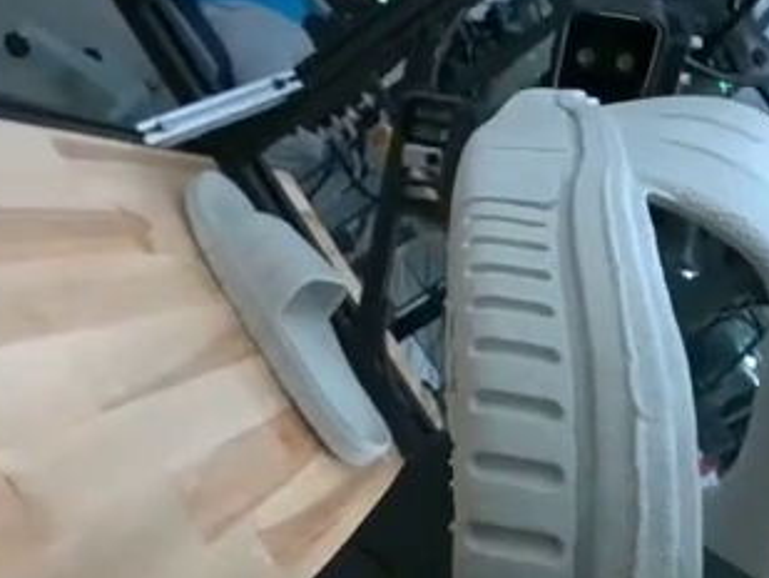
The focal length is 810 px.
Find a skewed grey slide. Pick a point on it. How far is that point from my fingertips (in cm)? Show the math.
Where the fingertips would meet: at (515, 466), depth: about 10.9 cm
Skewed grey slide: at (277, 277), depth: about 59.9 cm
Forward = object depth - fingertip depth = 59.9 - 10.9 = 49.0 cm
Right of the fingertips: about -12.8 cm
Down from the fingertips: about -5.5 cm
Distance = sqrt(forward^2 + right^2 + down^2) = sqrt(49.0^2 + (-12.8)^2 + (-5.5)^2) = 50.9 cm
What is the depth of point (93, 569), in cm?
34.9
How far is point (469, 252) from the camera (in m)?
0.078
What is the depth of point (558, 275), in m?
0.076
